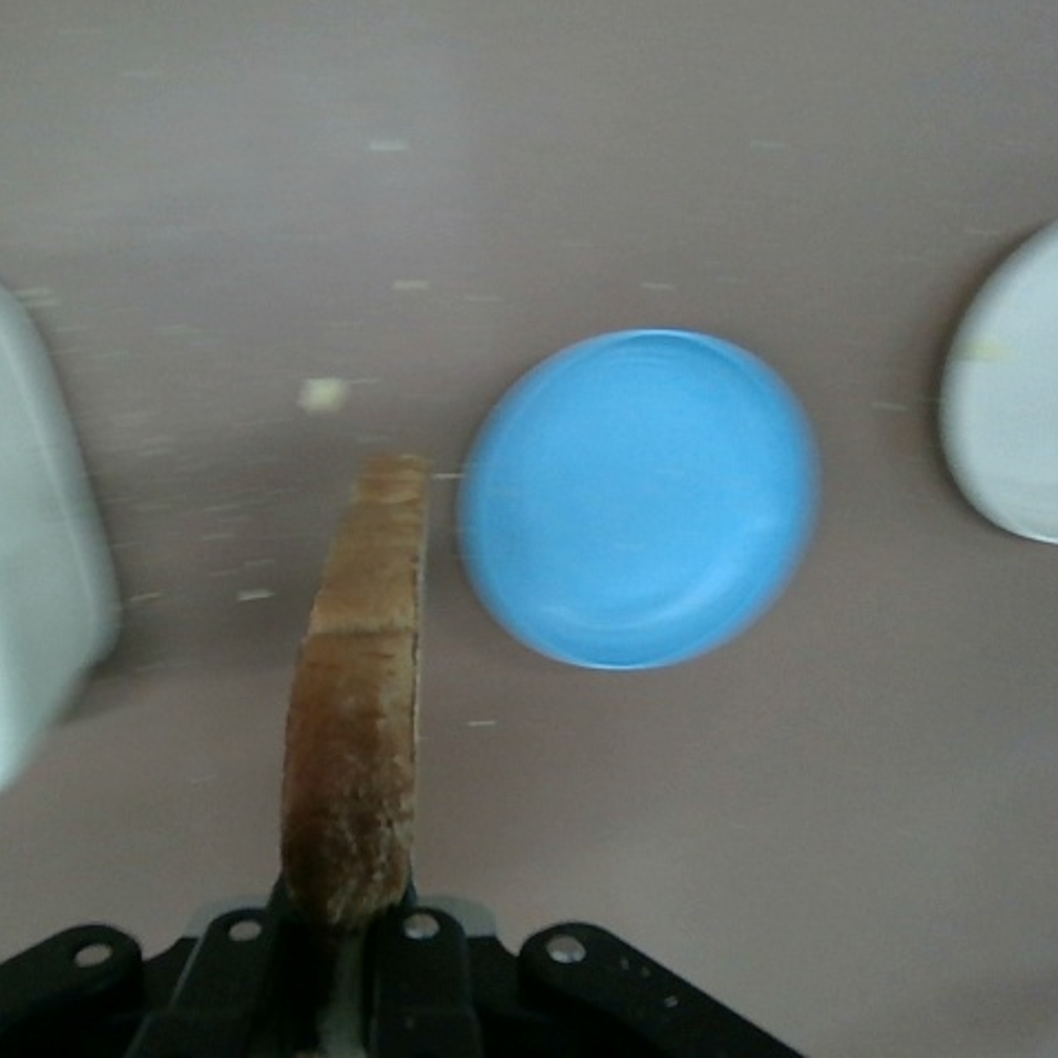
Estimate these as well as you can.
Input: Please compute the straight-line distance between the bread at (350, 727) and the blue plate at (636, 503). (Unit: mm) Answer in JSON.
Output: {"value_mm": 410}
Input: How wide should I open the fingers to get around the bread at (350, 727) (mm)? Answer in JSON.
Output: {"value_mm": 18}
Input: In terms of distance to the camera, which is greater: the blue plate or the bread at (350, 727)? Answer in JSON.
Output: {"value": "blue plate"}
